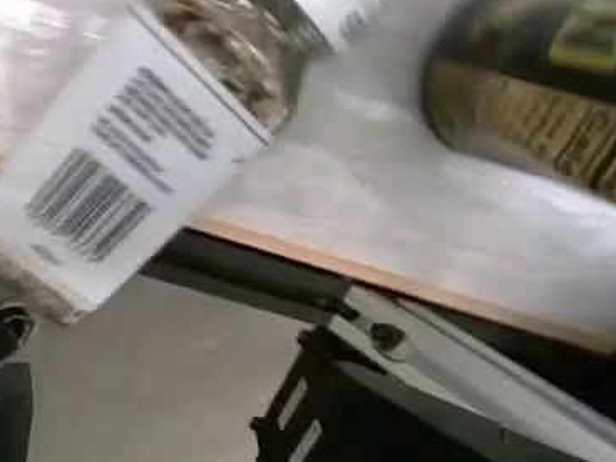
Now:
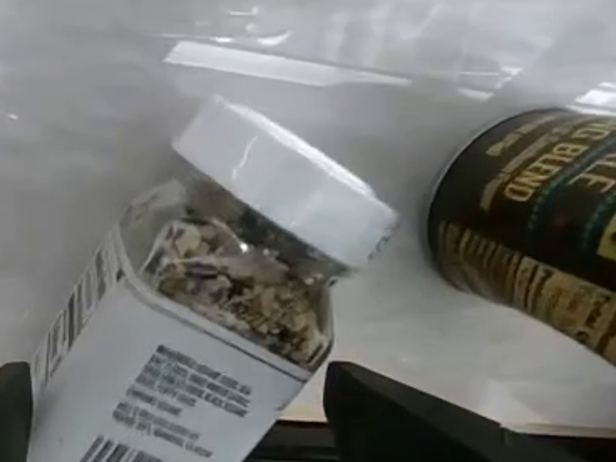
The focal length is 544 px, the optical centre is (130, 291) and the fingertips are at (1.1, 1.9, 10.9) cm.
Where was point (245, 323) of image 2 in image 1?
[222, 73]
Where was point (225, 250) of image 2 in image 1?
out of view
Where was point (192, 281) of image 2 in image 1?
[187, 21]
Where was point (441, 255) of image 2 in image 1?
[431, 102]
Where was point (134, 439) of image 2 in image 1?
[105, 158]
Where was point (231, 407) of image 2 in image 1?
[194, 148]
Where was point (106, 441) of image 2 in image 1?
[81, 153]
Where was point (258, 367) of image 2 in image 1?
[225, 113]
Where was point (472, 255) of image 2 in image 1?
[453, 87]
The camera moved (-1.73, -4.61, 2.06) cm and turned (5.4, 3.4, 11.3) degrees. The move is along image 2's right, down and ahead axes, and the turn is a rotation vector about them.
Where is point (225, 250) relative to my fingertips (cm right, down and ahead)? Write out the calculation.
In image 1: out of view, so can't triangulate
Estimated depth ≈ 9.2 cm
Right of the camera = (x − centre x) × depth ÷ focal length = (225 − 130) × 9.2 ÷ 544 = 1.6 cm
Down from the camera = (y − centre y) × depth ÷ focal length = (250 − 291) × 9.2 ÷ 544 = -0.7 cm
From the fingertips = (right, down, depth) − fingertips = (1.6, -0.7, 9.2) − (1.1, 1.9, 10.9) = (0.5, -2.6, -1.7) cm
If I closed now, would that point be between the fingertips? no
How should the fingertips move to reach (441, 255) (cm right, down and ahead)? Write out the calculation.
In image 1: (431, 102)
Lens distortion: small
Without the rotation = (431, 102) rotated by (-5.4, -3.4, -11.3) degrees = (347, 113)
Disparity in y = 113 − 255 = -142 px
Pixels from centre = 113 − 291 = -178 px
Depth = (focal length × move down − pixels from centre × move ahead) ÷ disparity = (544 × (-4.61) − (-178) × 2.06) ÷ (-142) = (-2507.84 − (-366.68)) ÷ (-142) = -2141.16 ÷ (-142) = 15.1 cm
Right of the camera = (x − centre x) × depth ÷ focal length = (441 − 130) × 15.1 ÷ 544 = 8.6 cm
Down from the camera = (y − centre y) × depth ÷ focal length = (255 − 291) × 15.1 ÷ 544 = -1.0 cm
From the fingertips = (right, down, depth) − fingertips = (8.6, -1.0, 15.1) − (1.1, 1.9, 10.9) = (7.5, -2.9, 4.2) cm
If I closed now, would that point be between the fingertips? no
